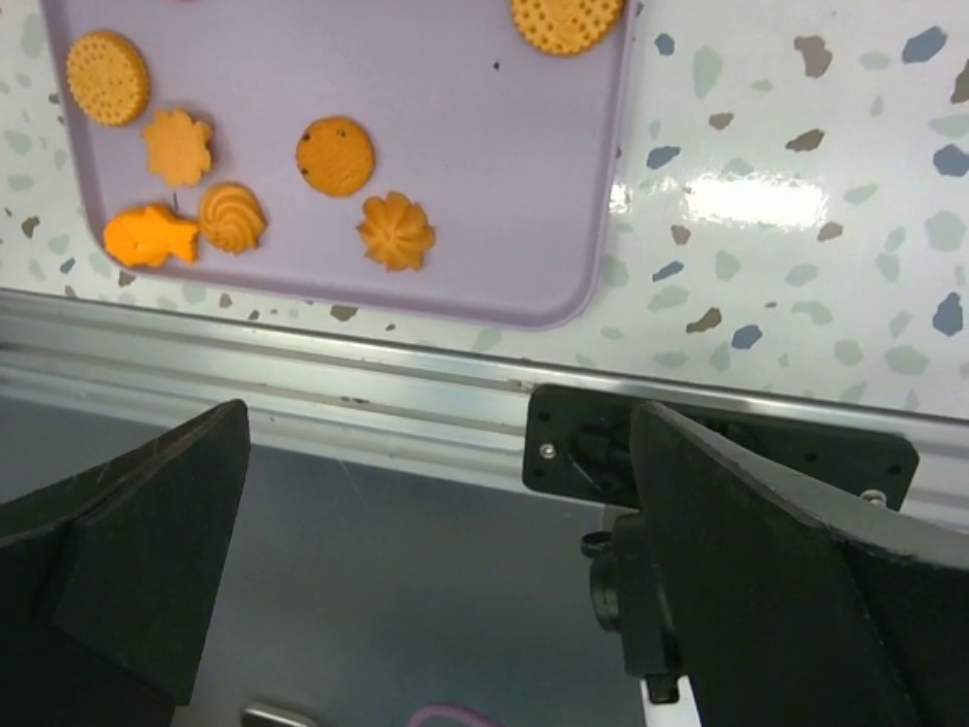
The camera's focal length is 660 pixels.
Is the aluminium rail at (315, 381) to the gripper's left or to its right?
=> Left
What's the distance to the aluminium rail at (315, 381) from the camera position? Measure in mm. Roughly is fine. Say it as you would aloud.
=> Four hundred twenty millimetres
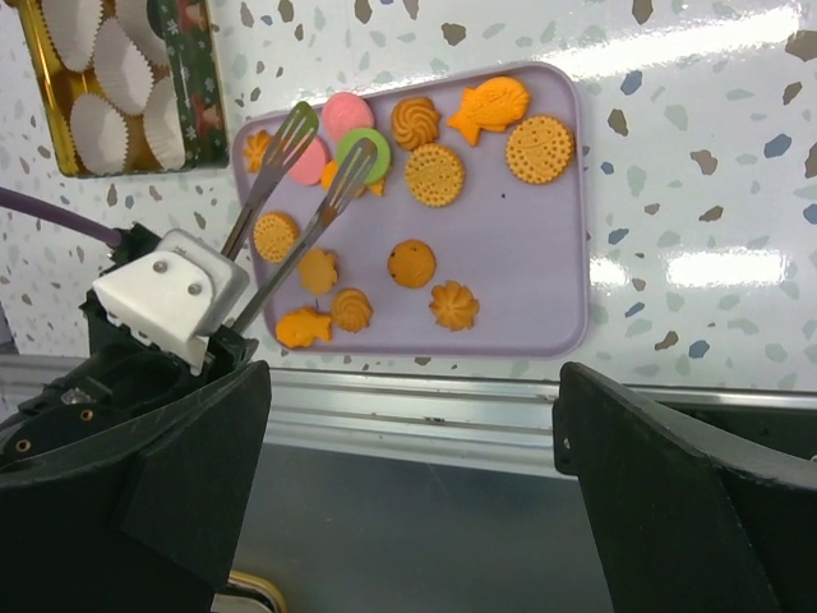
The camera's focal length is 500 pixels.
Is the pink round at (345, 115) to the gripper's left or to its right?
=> Left
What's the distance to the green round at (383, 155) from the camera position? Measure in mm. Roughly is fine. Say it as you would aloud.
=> Three hundred ninety-four millimetres
